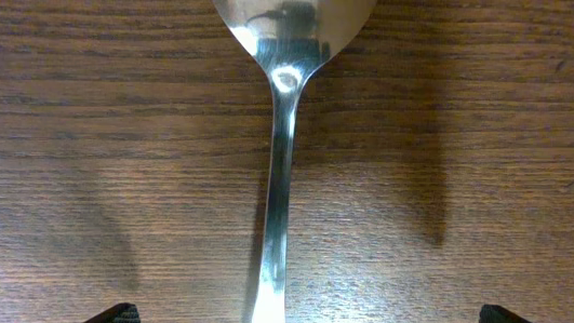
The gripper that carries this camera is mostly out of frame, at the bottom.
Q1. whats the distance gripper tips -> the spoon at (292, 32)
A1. ~0.073 m

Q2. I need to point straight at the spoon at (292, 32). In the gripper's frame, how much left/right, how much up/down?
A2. left: 0.003 m / up: 0.071 m

